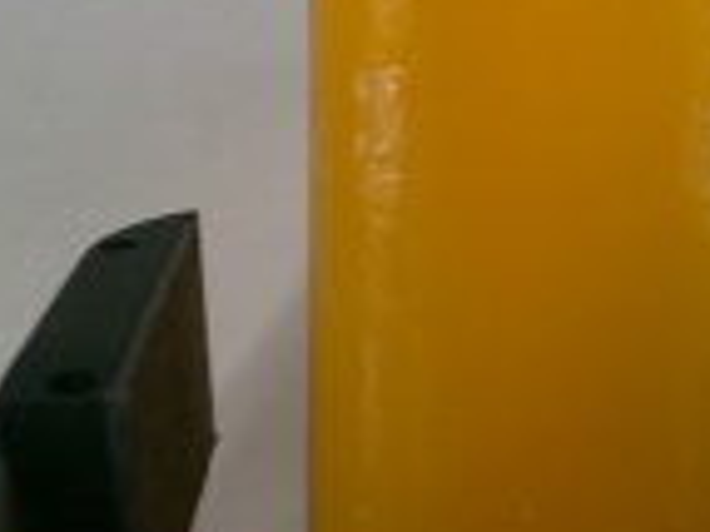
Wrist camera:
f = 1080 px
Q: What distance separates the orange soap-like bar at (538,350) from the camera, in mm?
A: 73 mm
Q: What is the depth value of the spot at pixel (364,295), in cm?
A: 7.4 cm
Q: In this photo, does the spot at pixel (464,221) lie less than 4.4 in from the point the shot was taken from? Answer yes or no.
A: yes
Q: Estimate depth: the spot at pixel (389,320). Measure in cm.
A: 7.3 cm
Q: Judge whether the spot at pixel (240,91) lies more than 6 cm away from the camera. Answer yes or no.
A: yes
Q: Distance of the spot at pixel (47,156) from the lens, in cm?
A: 13.7 cm
